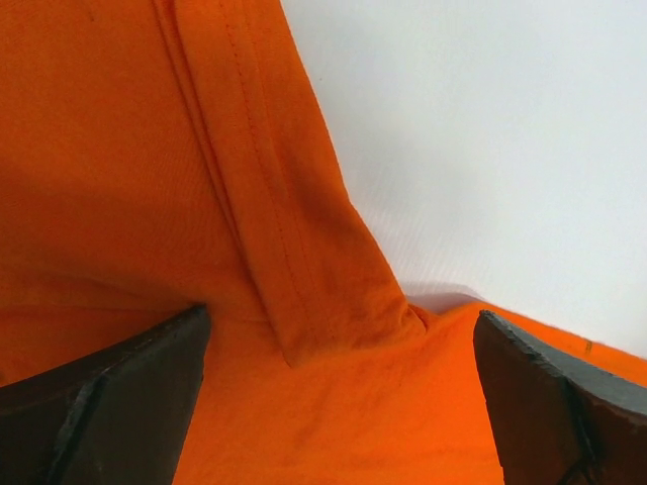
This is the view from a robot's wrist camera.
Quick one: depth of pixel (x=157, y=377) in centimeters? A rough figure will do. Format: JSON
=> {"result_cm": 11}
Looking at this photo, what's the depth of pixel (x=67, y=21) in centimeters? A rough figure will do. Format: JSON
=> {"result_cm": 11}
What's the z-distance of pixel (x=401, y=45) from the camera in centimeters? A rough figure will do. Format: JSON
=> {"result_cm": 15}
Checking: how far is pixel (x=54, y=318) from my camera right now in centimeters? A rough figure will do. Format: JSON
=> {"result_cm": 13}
